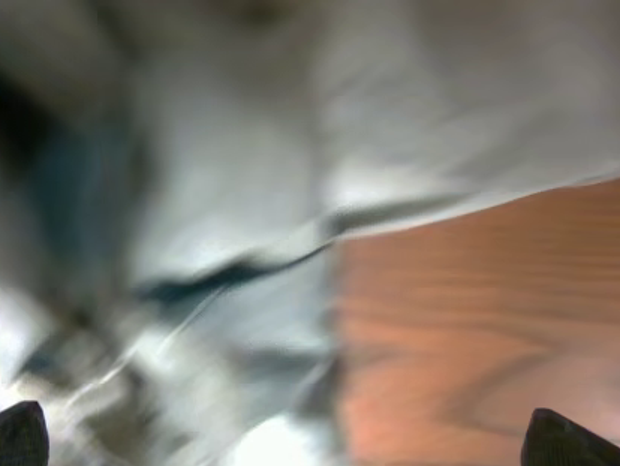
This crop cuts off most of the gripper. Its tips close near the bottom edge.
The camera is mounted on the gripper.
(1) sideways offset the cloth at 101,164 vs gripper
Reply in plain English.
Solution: Measured sideways from the fingers, the position of the cloth at 101,164 is 2.7 in left.
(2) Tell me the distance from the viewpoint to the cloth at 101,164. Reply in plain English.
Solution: Looking through the camera, the cloth at 101,164 is about 7.1 in away.
